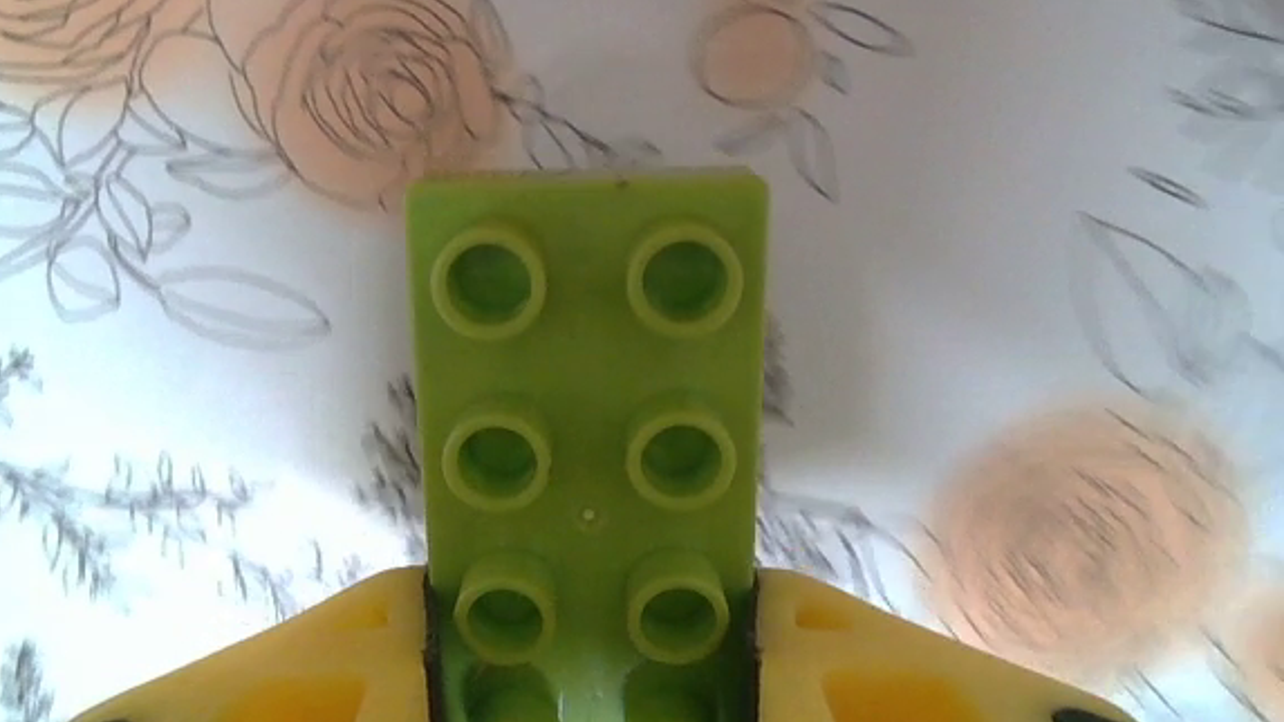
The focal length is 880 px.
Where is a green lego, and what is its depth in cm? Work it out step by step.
Location: (590, 306)
Edges: (426, 484), (754, 484)
Apparent size = 754 - 426 = 328 px
Real size ≈ 3.1 cm
Distance from the camera = focal length × real size / apparent size = 880 × 3.1 / 328 = 8.3 cm
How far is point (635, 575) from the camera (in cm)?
8.2
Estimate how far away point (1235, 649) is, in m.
0.117
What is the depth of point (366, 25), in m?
0.097
